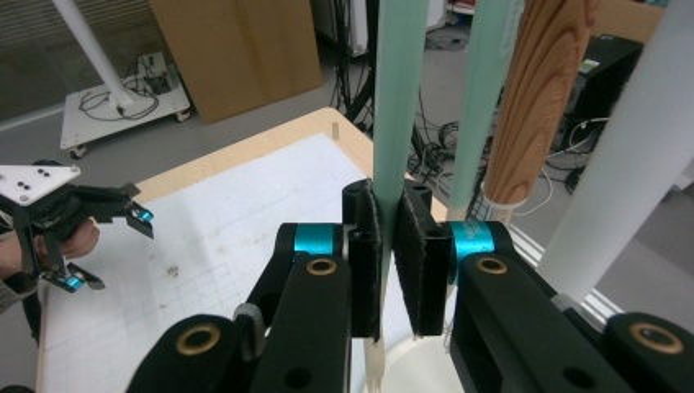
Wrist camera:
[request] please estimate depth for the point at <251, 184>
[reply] Approximately 63.2 centimetres.
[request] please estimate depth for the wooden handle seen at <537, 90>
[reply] Approximately 11.3 centimetres.
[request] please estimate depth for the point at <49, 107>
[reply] Approximately 222.4 centimetres.
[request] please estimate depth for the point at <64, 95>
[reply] Approximately 222.7 centimetres.
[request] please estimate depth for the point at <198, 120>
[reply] Approximately 200.9 centimetres.
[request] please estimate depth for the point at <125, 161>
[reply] Approximately 180.7 centimetres.
